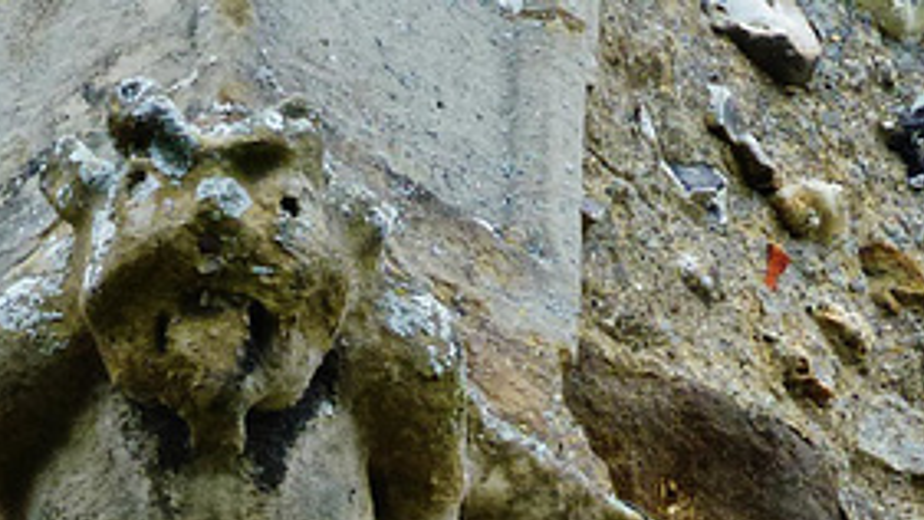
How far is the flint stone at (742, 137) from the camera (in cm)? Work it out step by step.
Edges: (707, 85), (772, 195)
Actual size ~ 13.8 cm
Size in the image = sqrt((772 - 707)**2 + (195 - 85)**2) = 128 px
Focal length ~ 9180 px
Distance from the camera = focal length * actual size / size in the image = 9180 * 13.8 / 128 = 989.7 cm
